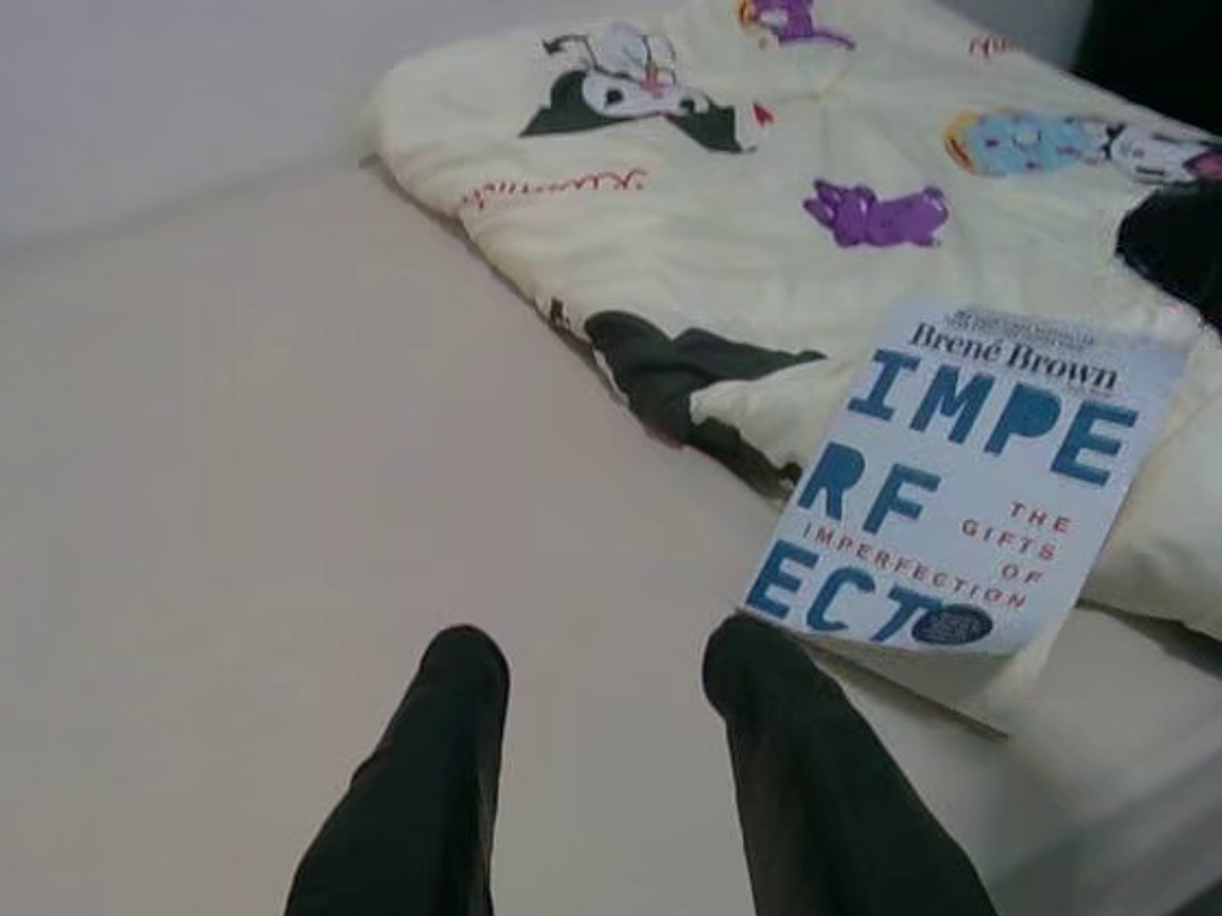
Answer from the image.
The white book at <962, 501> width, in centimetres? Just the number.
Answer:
14.4
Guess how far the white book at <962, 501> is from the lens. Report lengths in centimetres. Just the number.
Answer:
44.9
